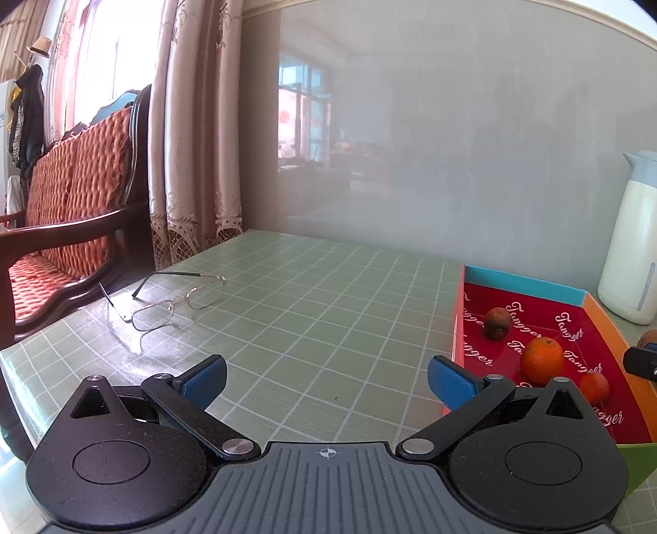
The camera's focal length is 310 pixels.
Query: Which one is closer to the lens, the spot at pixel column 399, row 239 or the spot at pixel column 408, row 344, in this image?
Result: the spot at pixel column 408, row 344
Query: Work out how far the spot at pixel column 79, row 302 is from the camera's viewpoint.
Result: about 0.531m
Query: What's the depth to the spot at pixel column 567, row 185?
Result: about 0.388m
